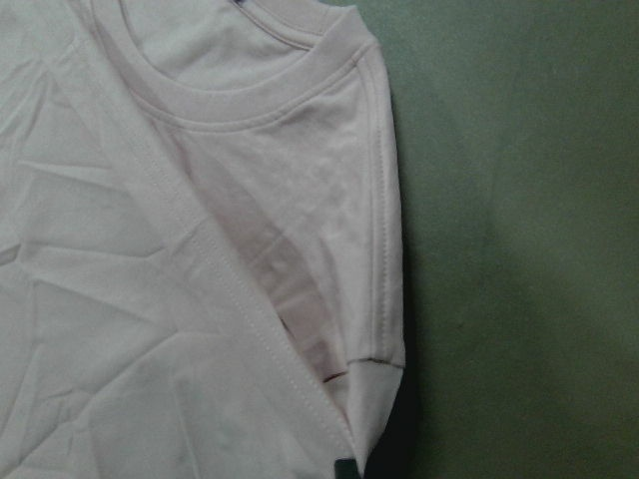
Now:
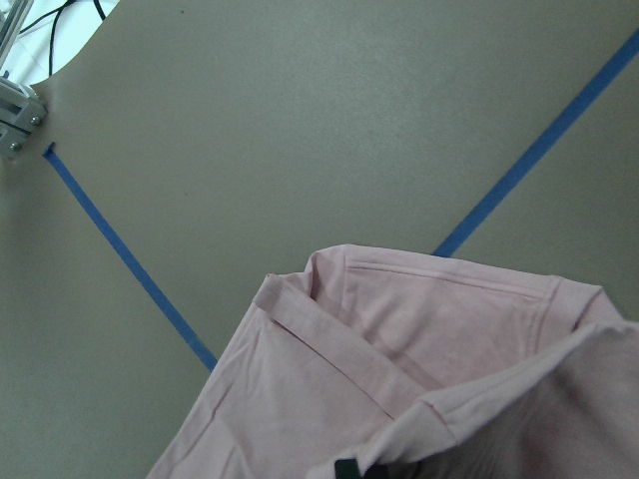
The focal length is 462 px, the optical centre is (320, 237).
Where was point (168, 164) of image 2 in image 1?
out of view
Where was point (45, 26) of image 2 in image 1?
out of view
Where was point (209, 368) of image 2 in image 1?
out of view
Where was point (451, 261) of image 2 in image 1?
out of view
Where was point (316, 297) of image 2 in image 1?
out of view
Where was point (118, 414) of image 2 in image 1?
out of view
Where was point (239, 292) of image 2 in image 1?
out of view
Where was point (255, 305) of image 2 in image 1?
out of view
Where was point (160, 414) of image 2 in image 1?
out of view
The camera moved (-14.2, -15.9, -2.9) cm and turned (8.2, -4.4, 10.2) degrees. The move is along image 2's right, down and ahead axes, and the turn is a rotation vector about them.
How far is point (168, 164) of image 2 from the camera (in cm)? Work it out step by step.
In image 1: out of view, so can't triangulate
Depth by eye ≈ 39.2 cm
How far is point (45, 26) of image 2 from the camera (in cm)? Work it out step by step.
In image 1: out of view, so can't triangulate
Depth by eye ≈ 64.9 cm
